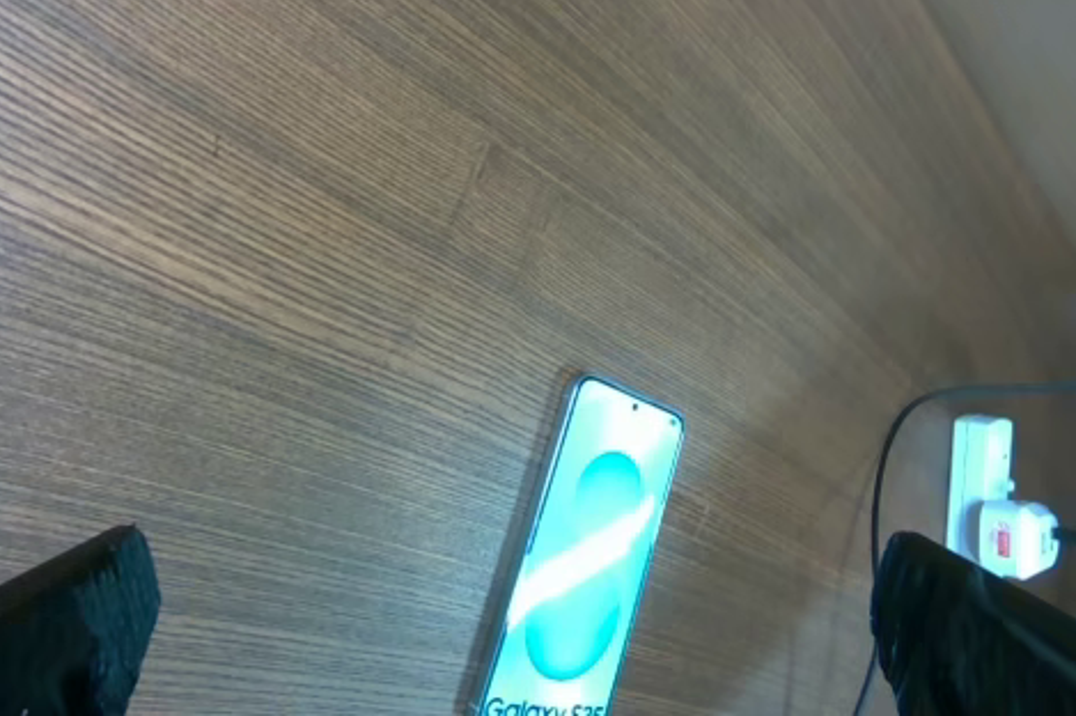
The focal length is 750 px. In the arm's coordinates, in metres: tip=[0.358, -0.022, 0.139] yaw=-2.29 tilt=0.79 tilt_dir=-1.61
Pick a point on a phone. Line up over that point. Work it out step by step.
Phone: pixel (558, 657)
Going straight down, the gripper lands at: (196, 419)
Error right in the picture: about 0.137 m
Error up in the picture: about -0.107 m
Picture right, in the arm's axes = (cos(yaw), sin(yaw)) = (cos(-2.29), sin(-2.29)) = (-0.659, -0.752)
Picture up, in the arm's axes = (-sin(yaw), cos(yaw)) = (0.752, -0.659)
Move = error right * picture right + error up * picture up = 0.137 * (-0.659, -0.752) + (-0.107) * (0.752, -0.659) = (-0.171, -0.033) m
New position = tip + move = (0.358, -0.022) + (-0.171, -0.033) = (0.187, -0.055) m
Distance to move = sqrt((-0.171)^2 + (-0.033)^2) = 0.174 m
Already lined up (within 0.02 m)? 0.174 >= 0.02, so no
